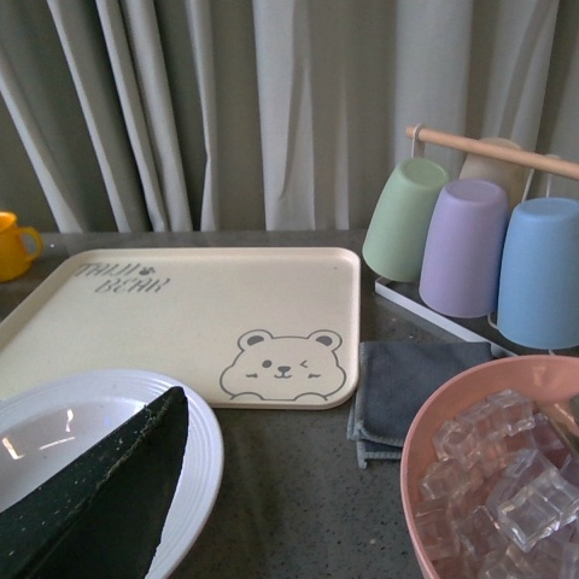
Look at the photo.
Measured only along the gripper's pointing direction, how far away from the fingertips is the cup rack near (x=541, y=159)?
roughly 36.0 cm
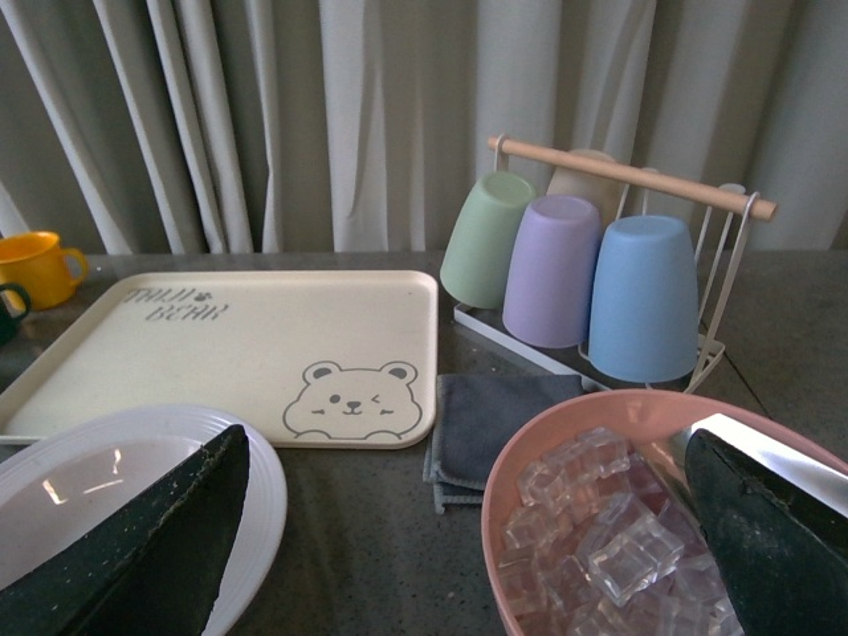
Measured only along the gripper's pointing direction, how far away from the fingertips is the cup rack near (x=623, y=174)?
roughly 36.7 cm
